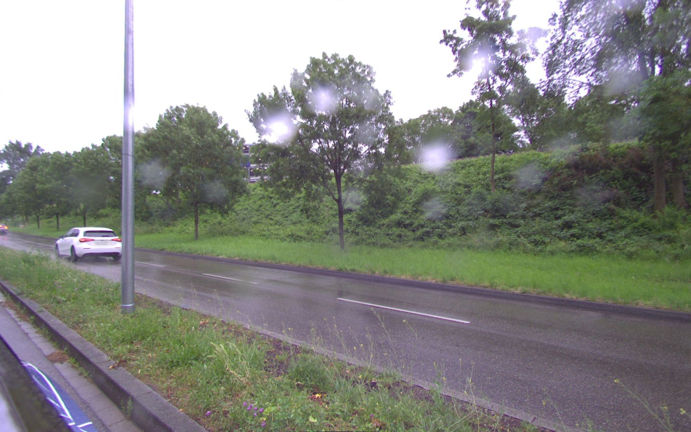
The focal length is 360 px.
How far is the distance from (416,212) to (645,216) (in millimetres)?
10991

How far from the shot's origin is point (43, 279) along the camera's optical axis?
7.26 meters

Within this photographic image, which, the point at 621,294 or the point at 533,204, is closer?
the point at 621,294

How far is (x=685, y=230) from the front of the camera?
41.6 ft

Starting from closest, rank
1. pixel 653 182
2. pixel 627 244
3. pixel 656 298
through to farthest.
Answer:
pixel 656 298 < pixel 627 244 < pixel 653 182

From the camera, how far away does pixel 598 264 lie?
11.1 m

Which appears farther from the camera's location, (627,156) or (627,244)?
(627,156)

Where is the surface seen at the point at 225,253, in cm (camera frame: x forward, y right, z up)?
(1781, -571, -188)

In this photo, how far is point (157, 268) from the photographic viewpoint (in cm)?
1361

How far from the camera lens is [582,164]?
1885cm

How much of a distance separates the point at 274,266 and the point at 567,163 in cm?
1646

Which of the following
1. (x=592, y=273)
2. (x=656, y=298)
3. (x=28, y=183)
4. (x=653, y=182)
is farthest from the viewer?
(x=28, y=183)

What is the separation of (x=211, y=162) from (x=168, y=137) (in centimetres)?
330

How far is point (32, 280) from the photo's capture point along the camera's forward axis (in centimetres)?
791

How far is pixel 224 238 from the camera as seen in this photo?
2681 centimetres

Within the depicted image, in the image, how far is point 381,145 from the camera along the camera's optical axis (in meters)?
15.5

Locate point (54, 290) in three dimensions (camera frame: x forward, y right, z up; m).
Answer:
(6.30, -5.02, -1.29)

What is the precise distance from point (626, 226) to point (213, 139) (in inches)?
927

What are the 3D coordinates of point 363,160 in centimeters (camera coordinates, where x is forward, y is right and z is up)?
(1490, 96, 221)

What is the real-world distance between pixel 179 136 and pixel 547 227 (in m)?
24.6

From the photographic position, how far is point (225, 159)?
1008 inches

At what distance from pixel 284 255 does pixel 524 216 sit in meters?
11.8

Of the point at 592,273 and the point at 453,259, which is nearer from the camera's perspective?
the point at 592,273
